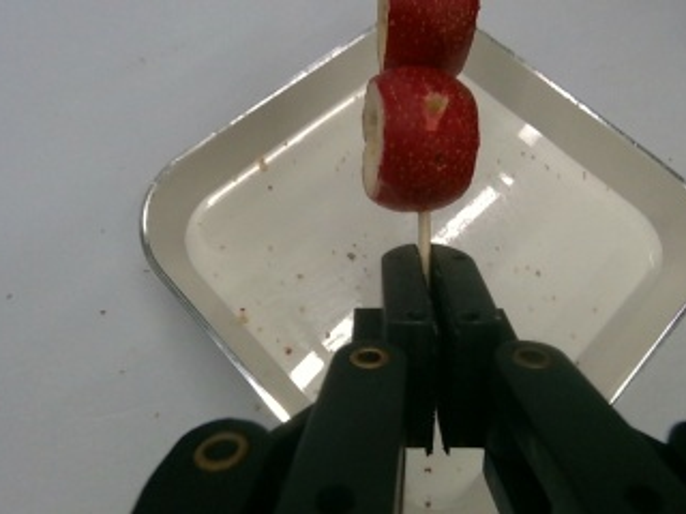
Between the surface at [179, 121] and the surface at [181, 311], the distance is 7.9 cm.
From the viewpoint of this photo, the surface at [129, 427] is 14.3 cm away.
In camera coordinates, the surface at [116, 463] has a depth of 13.9 cm.
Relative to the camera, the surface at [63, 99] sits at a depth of 19.3 cm.
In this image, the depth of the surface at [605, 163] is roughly 16.7 cm.
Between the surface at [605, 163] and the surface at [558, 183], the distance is 1.8 cm.
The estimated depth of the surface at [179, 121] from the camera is 18.8 cm.
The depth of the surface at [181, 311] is 15.7 cm.
